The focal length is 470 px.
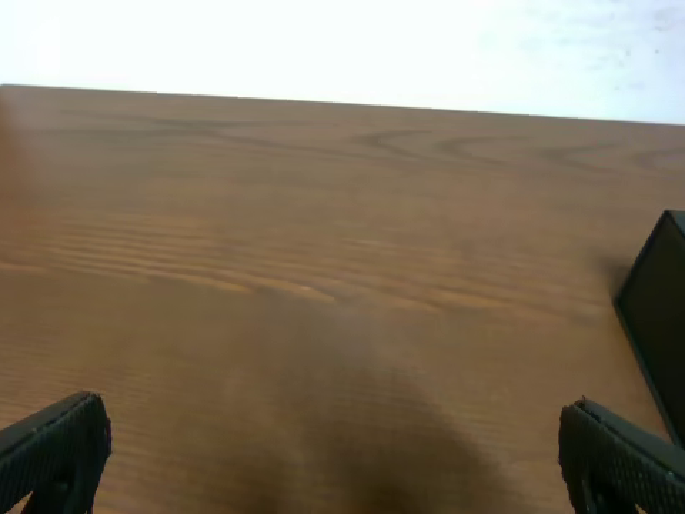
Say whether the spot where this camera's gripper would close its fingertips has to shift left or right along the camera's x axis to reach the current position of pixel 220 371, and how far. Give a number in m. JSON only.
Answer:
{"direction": "left", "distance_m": 0.072}

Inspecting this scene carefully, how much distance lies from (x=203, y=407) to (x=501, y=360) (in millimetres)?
183

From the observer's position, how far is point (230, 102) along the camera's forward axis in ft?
1.949

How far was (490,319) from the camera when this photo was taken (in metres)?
0.317

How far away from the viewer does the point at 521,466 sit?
0.240 m

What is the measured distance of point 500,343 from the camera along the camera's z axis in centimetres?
30.2

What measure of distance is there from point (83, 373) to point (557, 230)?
0.372 m

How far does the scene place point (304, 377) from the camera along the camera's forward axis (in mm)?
279

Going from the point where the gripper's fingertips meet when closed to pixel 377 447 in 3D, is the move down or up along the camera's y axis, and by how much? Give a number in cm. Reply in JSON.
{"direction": "down", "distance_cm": 6.8}

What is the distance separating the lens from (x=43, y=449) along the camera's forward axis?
0.245 ft

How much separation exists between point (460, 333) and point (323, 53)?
0.406 m

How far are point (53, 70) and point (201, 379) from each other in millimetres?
560

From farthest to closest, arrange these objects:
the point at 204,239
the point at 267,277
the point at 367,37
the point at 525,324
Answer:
the point at 367,37, the point at 204,239, the point at 267,277, the point at 525,324

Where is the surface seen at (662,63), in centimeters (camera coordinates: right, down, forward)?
(36.5, -22.0, 52.6)

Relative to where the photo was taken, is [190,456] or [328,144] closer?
[190,456]

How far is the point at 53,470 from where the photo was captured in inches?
3.06

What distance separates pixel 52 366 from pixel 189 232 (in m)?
0.145

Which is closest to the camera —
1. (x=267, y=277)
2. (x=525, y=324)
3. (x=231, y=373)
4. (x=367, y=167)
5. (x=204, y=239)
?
(x=231, y=373)

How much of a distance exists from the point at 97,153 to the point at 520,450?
0.477m

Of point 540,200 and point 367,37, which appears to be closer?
point 540,200

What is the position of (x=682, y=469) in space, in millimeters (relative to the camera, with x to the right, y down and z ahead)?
(49, 30, 66)

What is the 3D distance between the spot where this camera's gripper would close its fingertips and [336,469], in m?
0.161

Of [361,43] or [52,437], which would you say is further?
[361,43]

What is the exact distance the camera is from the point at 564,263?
1.190 feet

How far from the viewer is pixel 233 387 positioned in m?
0.273

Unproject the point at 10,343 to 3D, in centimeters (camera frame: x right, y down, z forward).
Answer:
(-21.5, 5.6, 29.4)

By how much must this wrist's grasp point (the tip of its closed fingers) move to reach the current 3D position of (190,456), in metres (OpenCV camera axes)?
(-0.078, 0.071, 0.146)
